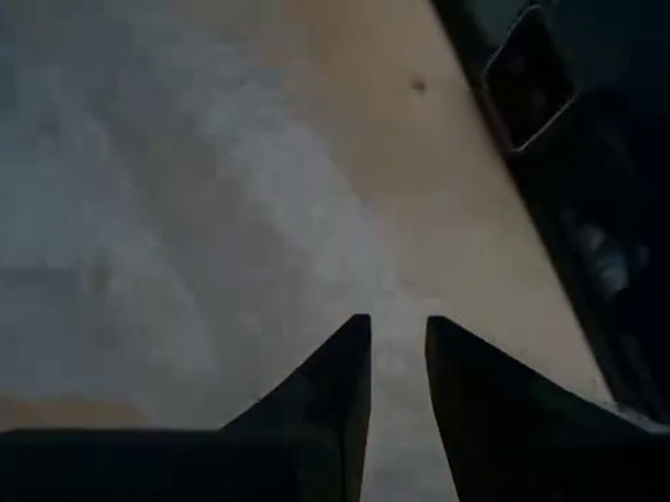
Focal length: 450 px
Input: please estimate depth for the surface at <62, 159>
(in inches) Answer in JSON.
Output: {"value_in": 6.6}
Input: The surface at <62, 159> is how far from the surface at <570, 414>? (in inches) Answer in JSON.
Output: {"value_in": 7.0}
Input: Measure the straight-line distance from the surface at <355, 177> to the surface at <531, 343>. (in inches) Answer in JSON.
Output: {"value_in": 3.6}
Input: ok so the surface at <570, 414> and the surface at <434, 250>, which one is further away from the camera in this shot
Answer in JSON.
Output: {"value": "surface at <434, 250>"}
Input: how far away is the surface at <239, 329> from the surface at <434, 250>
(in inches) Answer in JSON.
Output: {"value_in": 3.1}
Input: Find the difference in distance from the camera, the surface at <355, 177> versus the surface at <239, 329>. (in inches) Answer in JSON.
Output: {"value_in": 1.1}
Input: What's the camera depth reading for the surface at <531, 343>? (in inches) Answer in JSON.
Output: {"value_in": 6.4}
